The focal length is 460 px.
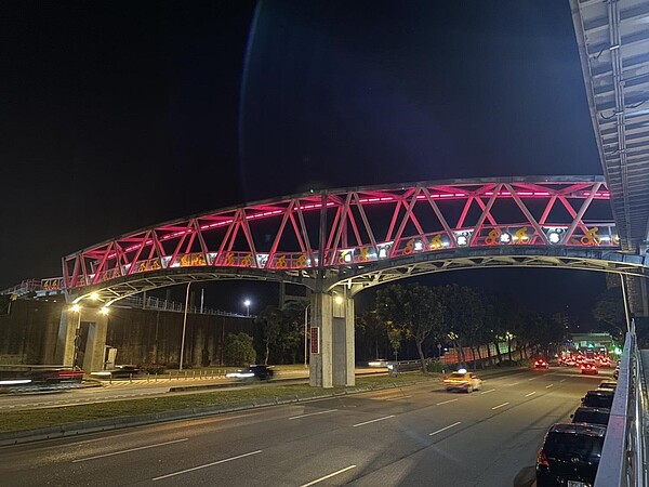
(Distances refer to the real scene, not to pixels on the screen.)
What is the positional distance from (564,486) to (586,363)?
5834 cm

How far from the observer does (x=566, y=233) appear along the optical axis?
27594mm

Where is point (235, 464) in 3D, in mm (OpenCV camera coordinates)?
(-2093, 5187, 10797)

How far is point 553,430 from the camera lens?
937 centimetres

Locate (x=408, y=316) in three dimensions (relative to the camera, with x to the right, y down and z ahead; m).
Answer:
(8.49, 7.39, 46.62)

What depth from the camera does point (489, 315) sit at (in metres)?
60.5

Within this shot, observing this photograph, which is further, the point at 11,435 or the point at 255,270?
the point at 255,270

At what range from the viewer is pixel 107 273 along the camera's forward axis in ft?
159

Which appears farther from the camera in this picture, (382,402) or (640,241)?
(382,402)

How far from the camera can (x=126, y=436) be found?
14.9 metres

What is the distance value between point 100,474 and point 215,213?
31.1 m

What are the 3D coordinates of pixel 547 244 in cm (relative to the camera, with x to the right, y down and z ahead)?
(1358, 3, 2798)

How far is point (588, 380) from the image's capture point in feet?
145

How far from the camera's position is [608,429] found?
314cm

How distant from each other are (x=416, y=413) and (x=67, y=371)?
91.7 ft

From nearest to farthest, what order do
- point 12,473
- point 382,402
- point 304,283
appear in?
1. point 12,473
2. point 382,402
3. point 304,283

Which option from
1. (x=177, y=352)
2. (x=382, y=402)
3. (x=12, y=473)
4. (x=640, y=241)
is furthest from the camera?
(x=177, y=352)

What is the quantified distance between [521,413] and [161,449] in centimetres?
1587

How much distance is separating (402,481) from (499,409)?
14671mm

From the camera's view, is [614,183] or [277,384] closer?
[614,183]

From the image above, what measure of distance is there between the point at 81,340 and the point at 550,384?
48272 mm

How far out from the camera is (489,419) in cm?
1889

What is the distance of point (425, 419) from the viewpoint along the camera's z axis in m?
18.5
